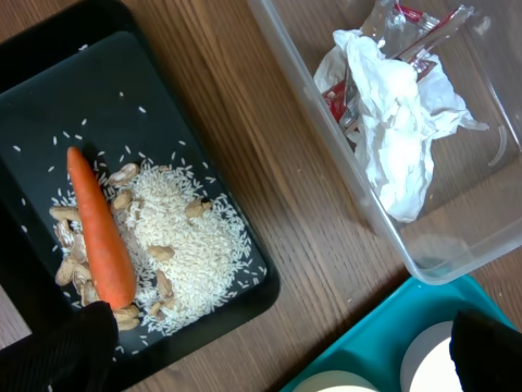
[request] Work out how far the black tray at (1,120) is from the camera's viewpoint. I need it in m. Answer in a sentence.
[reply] The black tray at (1,120) has a depth from the camera of 0.290 meters.
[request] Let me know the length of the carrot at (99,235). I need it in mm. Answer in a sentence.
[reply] Taking its longest dimension, the carrot at (99,235) measures about 134 millimeters.
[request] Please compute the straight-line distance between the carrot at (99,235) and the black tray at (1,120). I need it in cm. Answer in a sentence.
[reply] The actual distance between the carrot at (99,235) and the black tray at (1,120) is close to 12.9 centimeters.
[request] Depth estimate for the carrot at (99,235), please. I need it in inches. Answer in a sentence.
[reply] From the lens, the carrot at (99,235) is about 11.0 inches away.
